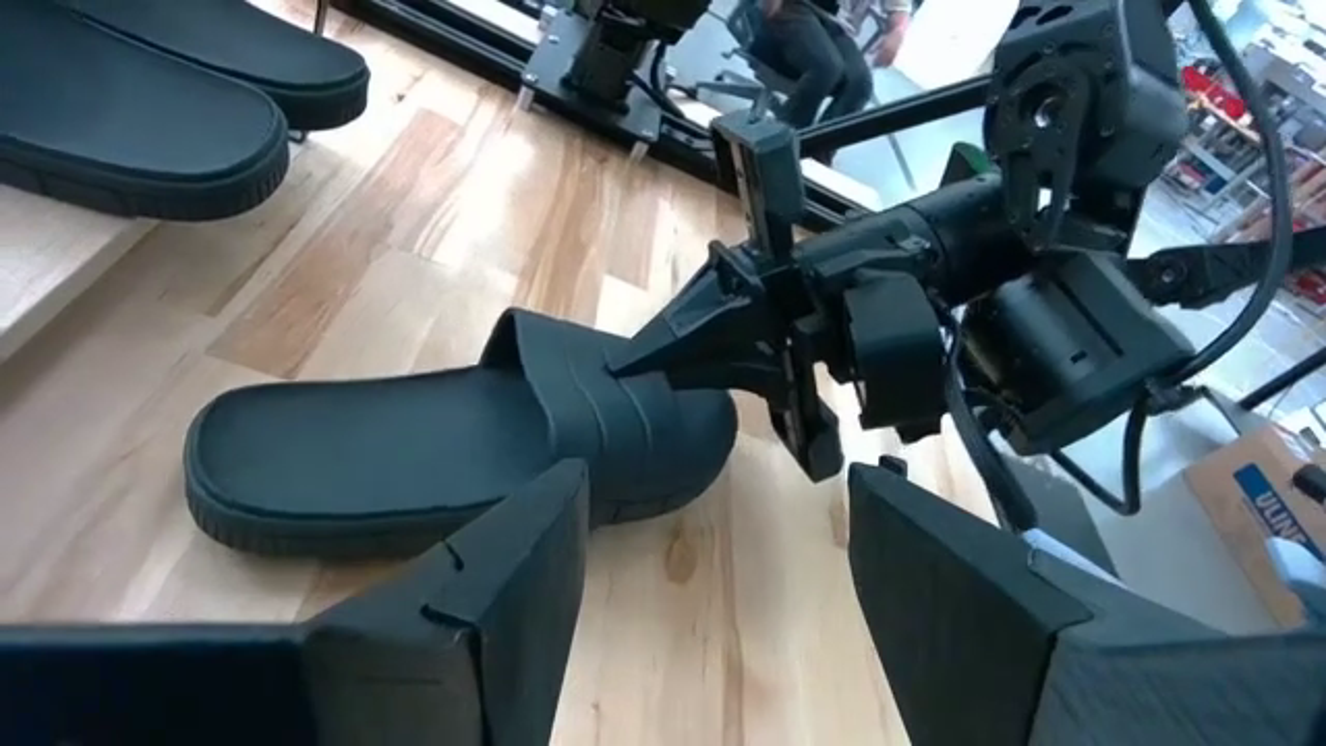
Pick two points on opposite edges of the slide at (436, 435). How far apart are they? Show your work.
Actual span ≈ 23.0 cm
Opposite edges: (186, 474), (722, 391)
Span in pixels = √((722 − 186)² + (474 − 391)²) = 542 px
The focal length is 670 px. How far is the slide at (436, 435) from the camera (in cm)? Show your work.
Distance from the camera = focal length × actual span / span in pixels = 670 × 23.0 / 542 = 28.4 cm
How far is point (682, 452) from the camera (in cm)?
31.4
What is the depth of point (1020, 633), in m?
0.061
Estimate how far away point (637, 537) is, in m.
0.338
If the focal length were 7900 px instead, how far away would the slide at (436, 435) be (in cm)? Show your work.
Distance from the camera = focal length × actual span / span in pixels = 7900 × 23.0 / 542 = 335.2 cm
